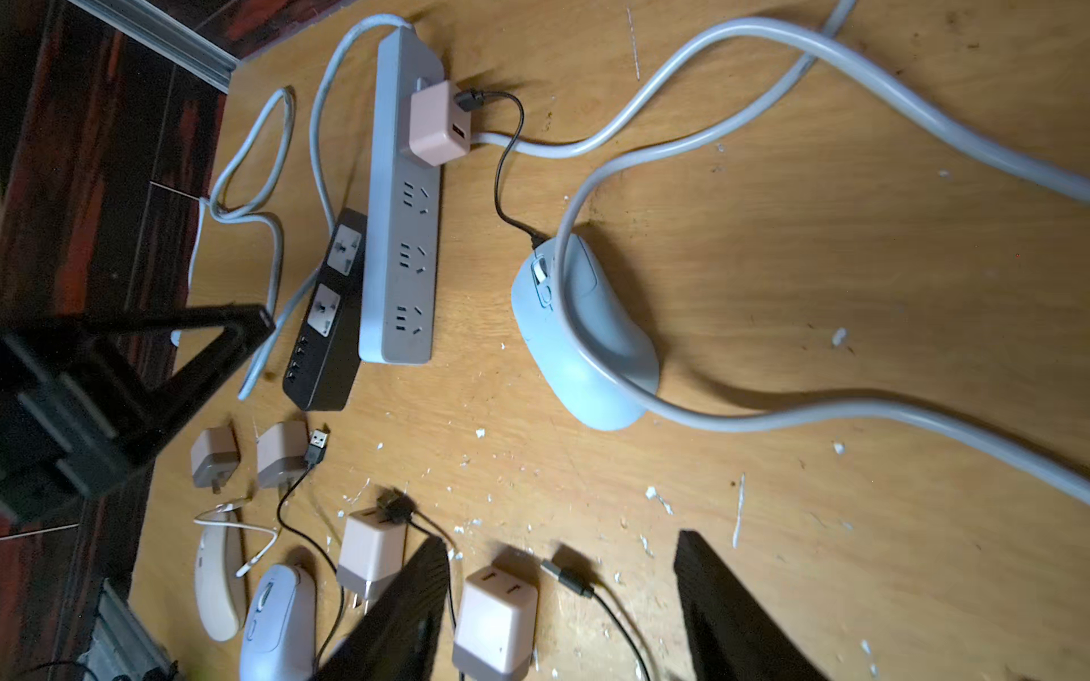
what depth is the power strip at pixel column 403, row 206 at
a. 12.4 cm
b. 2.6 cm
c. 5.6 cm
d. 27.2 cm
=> d.
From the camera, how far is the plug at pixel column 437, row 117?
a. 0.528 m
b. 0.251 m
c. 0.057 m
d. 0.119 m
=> b.
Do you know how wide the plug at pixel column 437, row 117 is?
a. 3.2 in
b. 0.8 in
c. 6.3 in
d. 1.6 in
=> d.
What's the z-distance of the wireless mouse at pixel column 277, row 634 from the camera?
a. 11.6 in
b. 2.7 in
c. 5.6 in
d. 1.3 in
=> a.
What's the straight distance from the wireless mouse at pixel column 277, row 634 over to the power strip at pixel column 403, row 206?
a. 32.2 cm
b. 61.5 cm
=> a.
